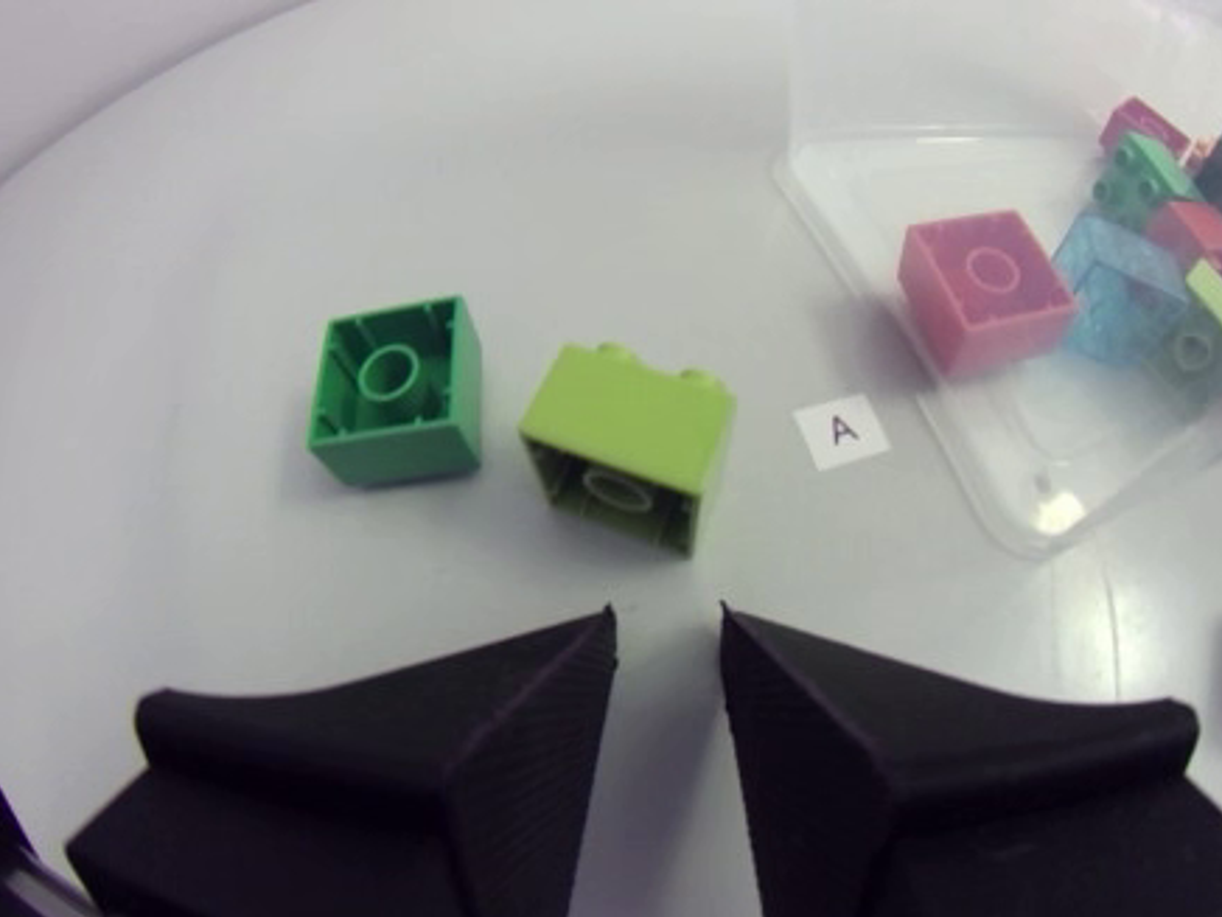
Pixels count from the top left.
which direction does the green brick at (396, 396) need to be dragged to reach the small white label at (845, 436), right or left?
right
Looking at this image, is the lime-green brick at (626, 422) placed to the right or the left of the small white label?
left
For grasp planning: is the width of the lime-green brick at (626, 422) more than 2 centimetres? Answer yes or no.
yes
